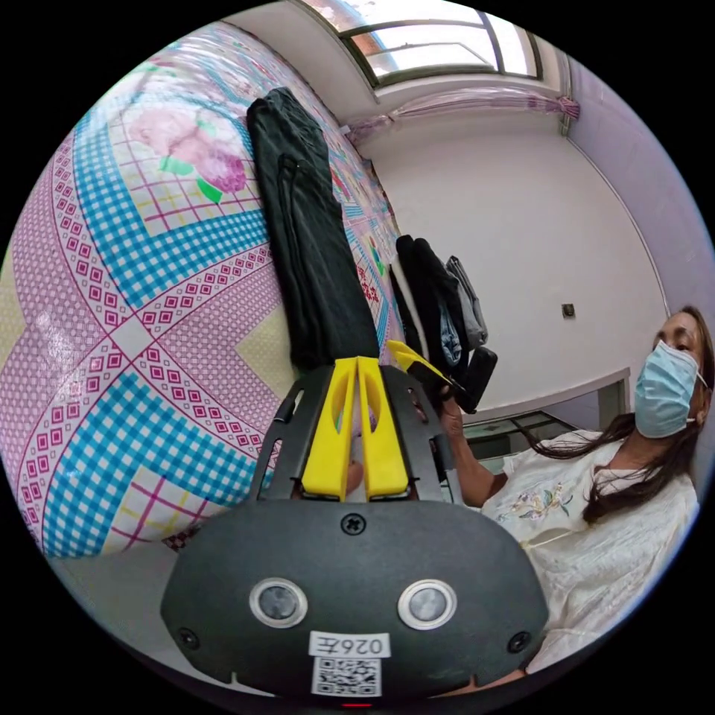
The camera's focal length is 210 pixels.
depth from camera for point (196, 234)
Around 4.1 inches

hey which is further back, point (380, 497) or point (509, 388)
Point (509, 388)

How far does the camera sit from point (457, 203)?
Around 41.5 inches

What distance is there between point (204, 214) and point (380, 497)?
Around 8.4 inches

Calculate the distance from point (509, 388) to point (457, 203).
Around 47.9 inches

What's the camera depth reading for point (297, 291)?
Around 7.5 inches

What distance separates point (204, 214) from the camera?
Around 4.3 inches

